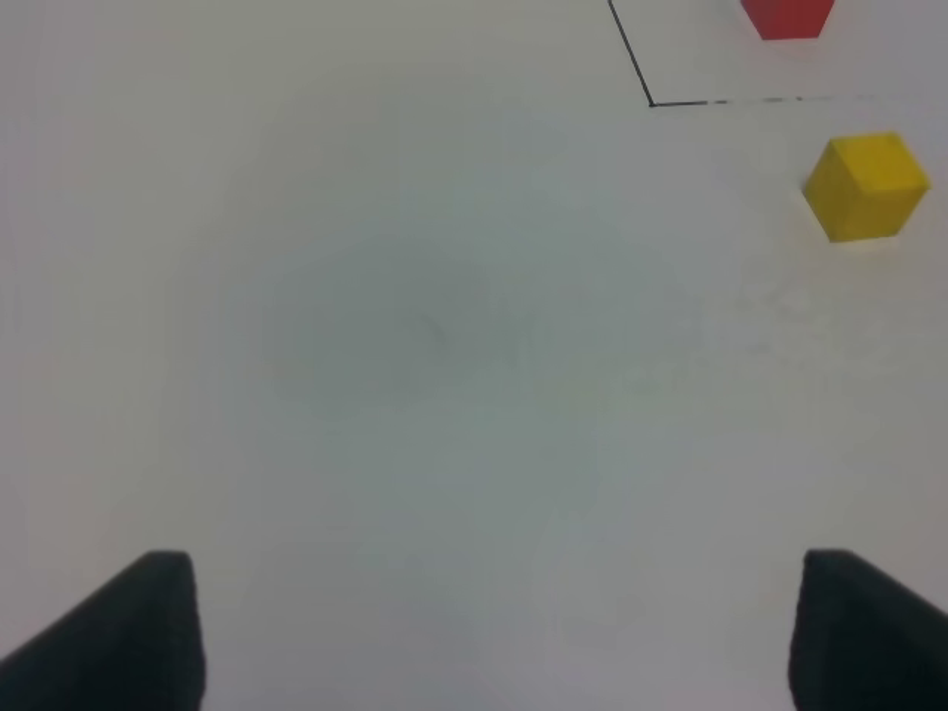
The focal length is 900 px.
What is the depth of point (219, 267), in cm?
41.5
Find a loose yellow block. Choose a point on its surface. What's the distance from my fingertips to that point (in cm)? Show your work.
Where the fingertips would meet: pixel (506, 579), depth ≈ 12.4 cm
Loose yellow block: pixel (865, 185), depth ≈ 43.1 cm
Forward = object depth - fingertip depth = 43.1 - 12.4 = 30.7 cm
Right of the fingertips ≈ 17.9 cm
Down from the fingertips ≈ -11.3 cm
Straight-line distance = sqrt(forward^2 + right^2 + down^2) = sqrt(30.7^2 + 17.9^2 + (-11.3)^2) = 37.3 cm
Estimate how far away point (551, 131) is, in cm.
49.3
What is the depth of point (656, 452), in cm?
37.3
